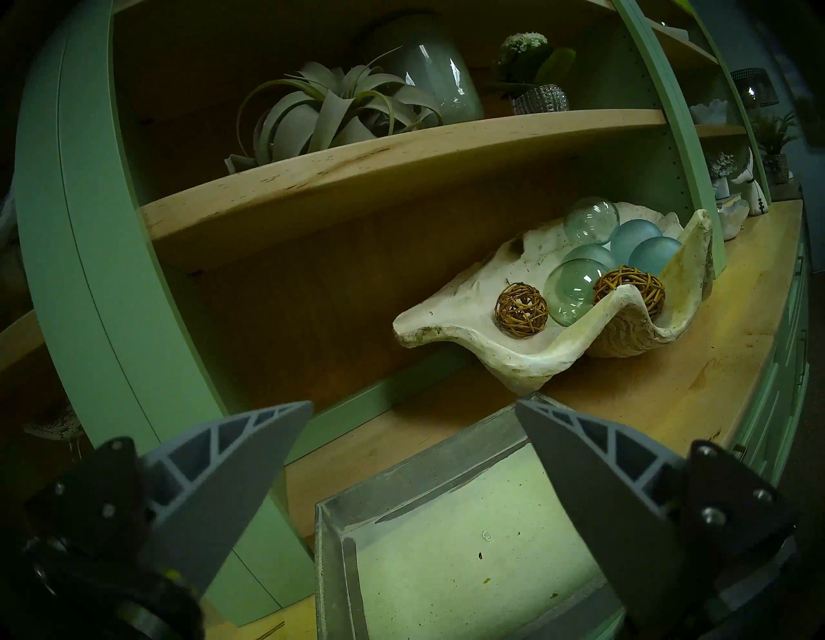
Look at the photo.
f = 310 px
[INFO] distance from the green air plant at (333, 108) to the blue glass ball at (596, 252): 0.454m
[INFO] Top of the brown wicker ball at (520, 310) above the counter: 0.143m
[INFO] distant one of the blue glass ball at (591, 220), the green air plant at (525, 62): The blue glass ball
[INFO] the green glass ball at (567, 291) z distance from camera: 0.444m
